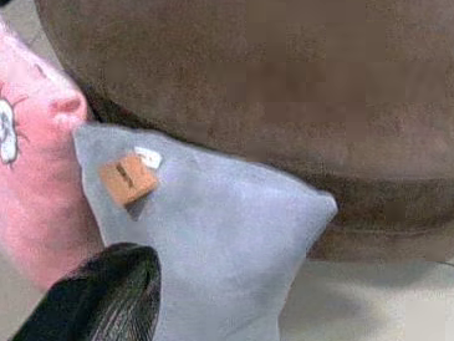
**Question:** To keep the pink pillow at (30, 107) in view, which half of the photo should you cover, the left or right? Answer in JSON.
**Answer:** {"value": "right"}

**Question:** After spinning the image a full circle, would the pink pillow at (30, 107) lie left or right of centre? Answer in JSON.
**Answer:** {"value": "left"}

